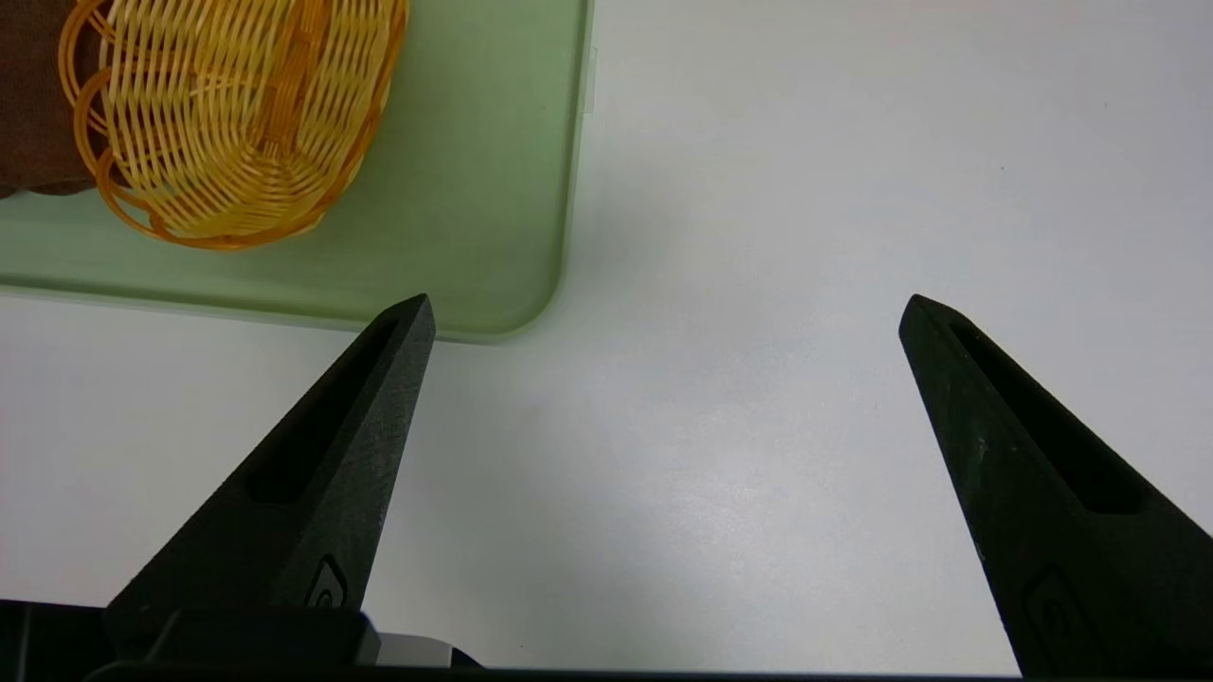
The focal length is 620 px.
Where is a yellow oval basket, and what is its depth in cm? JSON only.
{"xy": [236, 122], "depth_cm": 25.9}
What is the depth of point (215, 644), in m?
0.054
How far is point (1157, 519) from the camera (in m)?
0.069
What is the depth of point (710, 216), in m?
0.287
